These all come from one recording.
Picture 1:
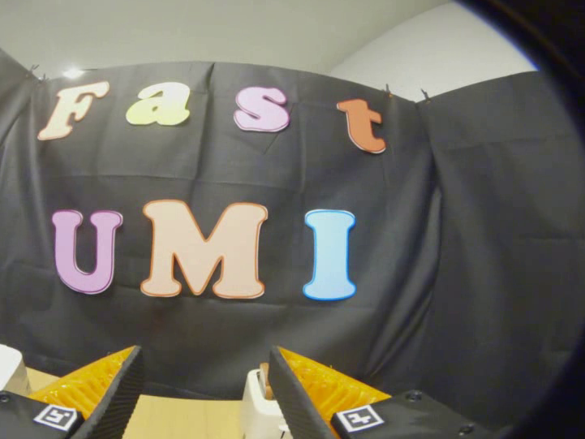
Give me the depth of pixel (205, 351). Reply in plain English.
The z-distance from the camera to pixel (205, 351) is 68cm.

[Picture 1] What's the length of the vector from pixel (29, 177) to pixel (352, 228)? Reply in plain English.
Measured point to point, pixel (29, 177) and pixel (352, 228) are 124cm apart.

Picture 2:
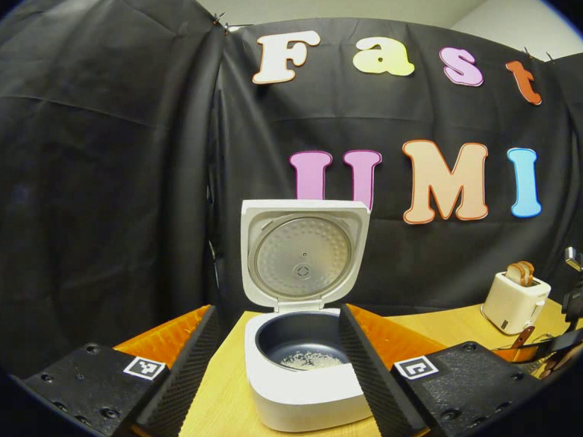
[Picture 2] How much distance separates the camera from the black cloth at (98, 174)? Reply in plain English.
The photo places the black cloth at (98, 174) at a depth of 37cm.

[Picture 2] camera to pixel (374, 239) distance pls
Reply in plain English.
In camera coordinates, pixel (374, 239) has a depth of 81cm.

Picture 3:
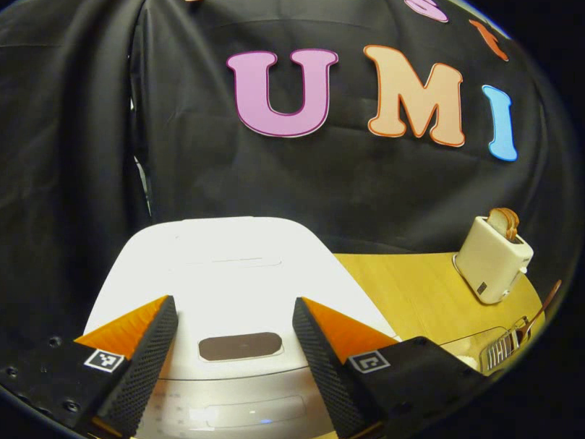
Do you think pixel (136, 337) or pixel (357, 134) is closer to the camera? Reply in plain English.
Between pixel (136, 337) and pixel (357, 134), the one closer to the camera is pixel (136, 337).

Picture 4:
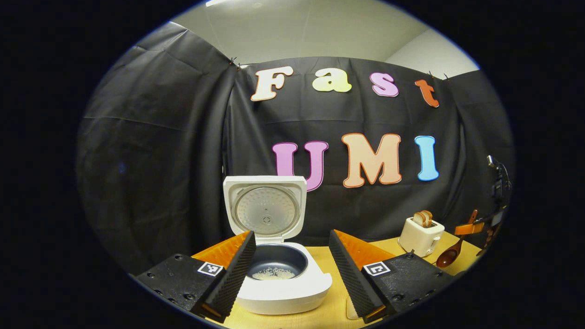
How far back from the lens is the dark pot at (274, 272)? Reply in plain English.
Measured from the camera, the dark pot at (274, 272) is 35cm away.

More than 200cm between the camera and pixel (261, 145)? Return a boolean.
false

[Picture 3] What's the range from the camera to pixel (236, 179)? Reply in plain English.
The camera is separated from pixel (236, 179) by 52cm.

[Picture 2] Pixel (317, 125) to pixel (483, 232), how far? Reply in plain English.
Measured in 3D, the distance from pixel (317, 125) to pixel (483, 232) is 79cm.

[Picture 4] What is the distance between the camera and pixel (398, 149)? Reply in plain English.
Relative to the camera, pixel (398, 149) sits at a depth of 72cm.

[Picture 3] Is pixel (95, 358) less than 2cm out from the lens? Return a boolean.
false

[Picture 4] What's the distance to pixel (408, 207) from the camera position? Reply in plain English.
The distance from the camera to pixel (408, 207) is 67cm.

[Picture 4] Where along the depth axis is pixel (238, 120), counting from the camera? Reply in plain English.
Pixel (238, 120) lies at roughly 87cm from the camera.

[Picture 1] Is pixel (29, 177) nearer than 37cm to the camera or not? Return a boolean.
false

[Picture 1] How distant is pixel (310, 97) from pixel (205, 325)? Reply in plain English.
Pixel (205, 325) and pixel (310, 97) are 109cm apart.

